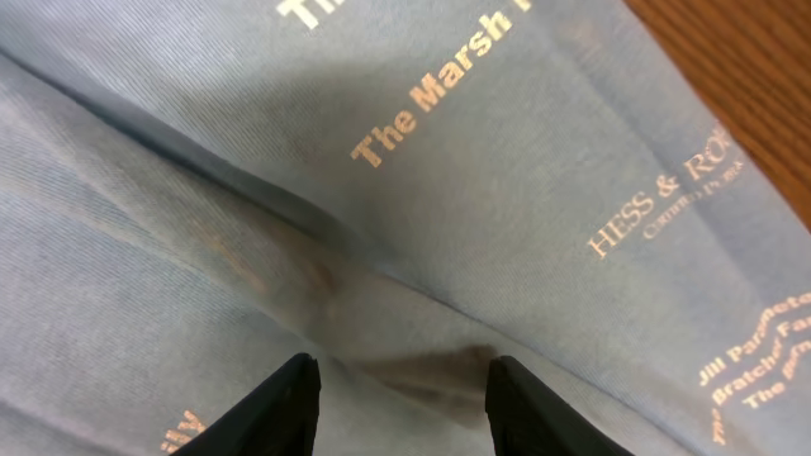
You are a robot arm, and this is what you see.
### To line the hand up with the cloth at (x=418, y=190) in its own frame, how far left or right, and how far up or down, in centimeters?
right 0.4; up 3.5

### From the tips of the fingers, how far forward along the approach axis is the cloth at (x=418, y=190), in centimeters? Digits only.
2.9

